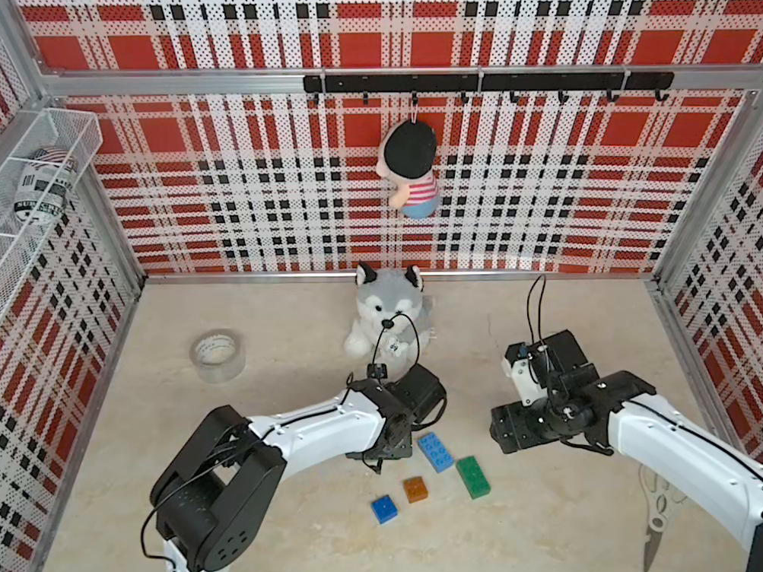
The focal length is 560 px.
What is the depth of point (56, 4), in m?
0.836
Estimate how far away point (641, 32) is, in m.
0.874
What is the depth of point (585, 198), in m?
1.144
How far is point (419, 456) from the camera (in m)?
0.963
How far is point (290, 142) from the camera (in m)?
1.034
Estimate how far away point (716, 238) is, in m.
1.097
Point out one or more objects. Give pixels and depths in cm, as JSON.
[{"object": "orange square lego brick", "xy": [414, 489], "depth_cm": 91.0}, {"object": "green long lego brick", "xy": [470, 469], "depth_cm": 93.9}, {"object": "grey white husky plush", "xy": [392, 325], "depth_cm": 94.8}, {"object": "dark blue square lego brick", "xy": [385, 509], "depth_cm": 88.5}, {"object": "hanging boy doll", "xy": [407, 157], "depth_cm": 94.9}, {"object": "clear tape roll", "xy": [220, 357], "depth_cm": 109.3}]
